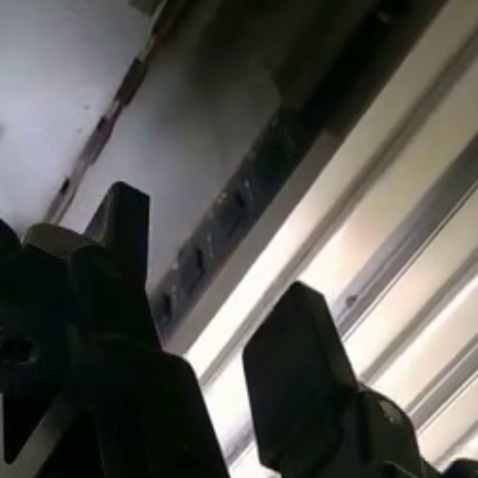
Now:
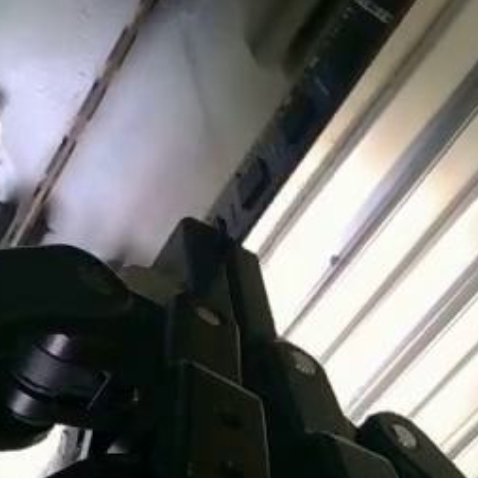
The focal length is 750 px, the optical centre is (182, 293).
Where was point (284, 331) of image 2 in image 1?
hidden
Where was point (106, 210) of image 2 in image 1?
hidden
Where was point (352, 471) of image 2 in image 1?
on the gripper
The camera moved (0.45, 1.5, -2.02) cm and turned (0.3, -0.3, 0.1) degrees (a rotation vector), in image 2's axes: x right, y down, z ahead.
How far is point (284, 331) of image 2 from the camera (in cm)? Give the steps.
Same point in image 1: hidden, so can't triangulate
Depth by eye ≈ 23.8 cm
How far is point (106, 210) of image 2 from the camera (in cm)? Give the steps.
Same point in image 1: hidden, so can't triangulate
Depth by eye ≈ 21.2 cm
